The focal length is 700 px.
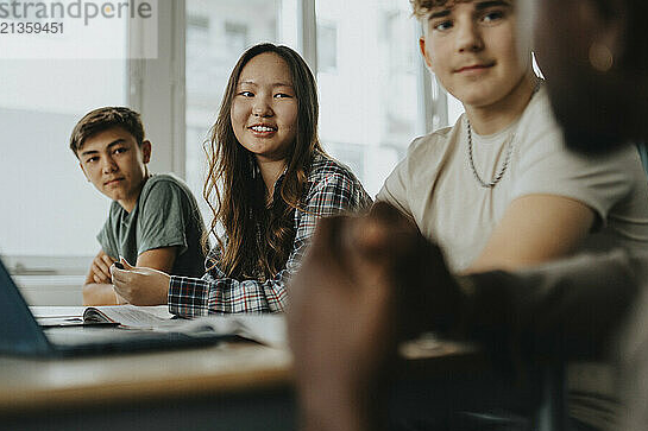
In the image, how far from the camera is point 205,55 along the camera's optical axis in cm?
323

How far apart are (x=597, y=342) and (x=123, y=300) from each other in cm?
121

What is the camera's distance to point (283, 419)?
0.50m

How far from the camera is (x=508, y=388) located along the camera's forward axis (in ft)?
1.63

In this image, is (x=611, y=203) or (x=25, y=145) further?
(x=25, y=145)

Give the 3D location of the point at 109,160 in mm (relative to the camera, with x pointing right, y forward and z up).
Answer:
(-643, 2126, 164)

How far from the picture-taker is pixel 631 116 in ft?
0.77

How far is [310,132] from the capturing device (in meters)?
1.51

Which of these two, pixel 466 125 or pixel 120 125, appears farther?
pixel 120 125

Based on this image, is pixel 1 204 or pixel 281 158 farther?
pixel 1 204

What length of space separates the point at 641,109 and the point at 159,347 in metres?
0.44

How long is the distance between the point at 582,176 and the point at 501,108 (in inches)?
13.9

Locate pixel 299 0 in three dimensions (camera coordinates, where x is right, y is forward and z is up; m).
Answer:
(-0.12, 3.44, 1.05)

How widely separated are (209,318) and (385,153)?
2.94 m

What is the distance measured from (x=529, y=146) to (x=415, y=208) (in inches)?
10.8

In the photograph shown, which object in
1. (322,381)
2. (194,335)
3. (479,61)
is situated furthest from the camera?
(479,61)

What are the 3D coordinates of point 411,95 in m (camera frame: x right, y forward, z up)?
(0.47, 3.76, 0.64)

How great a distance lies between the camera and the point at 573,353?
0.43 meters

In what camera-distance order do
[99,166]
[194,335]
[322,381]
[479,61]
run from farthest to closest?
[99,166] → [479,61] → [194,335] → [322,381]

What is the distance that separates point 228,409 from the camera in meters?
0.47

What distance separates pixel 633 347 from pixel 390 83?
11.5ft

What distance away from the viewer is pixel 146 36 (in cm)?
313

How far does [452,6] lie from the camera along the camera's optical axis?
0.96m
